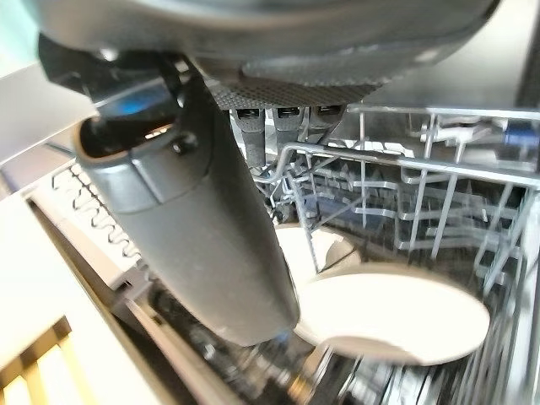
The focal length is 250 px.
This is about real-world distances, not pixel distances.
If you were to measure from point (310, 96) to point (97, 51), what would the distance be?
0.167 feet

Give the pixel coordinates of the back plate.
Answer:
[309,246]

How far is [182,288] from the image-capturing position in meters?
0.08

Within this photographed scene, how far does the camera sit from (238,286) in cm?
7.8

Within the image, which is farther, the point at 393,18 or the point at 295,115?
the point at 295,115

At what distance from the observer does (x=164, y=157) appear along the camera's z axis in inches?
2.01

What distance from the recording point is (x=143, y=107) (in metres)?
0.05

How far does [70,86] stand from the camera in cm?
5.0

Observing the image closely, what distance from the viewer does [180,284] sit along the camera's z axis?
7.5 centimetres

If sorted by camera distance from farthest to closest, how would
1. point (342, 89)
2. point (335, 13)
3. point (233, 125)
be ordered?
point (233, 125)
point (342, 89)
point (335, 13)

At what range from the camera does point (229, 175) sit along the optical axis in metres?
0.06

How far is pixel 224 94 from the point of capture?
6.8 cm

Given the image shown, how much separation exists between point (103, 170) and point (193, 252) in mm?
28

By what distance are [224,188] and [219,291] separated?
34mm

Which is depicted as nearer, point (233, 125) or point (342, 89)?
point (342, 89)

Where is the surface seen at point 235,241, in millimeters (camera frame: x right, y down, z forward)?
(-9, 9, 69)

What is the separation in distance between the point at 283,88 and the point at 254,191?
0.095 feet

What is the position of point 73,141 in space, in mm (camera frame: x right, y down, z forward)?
(-44, -16, 58)
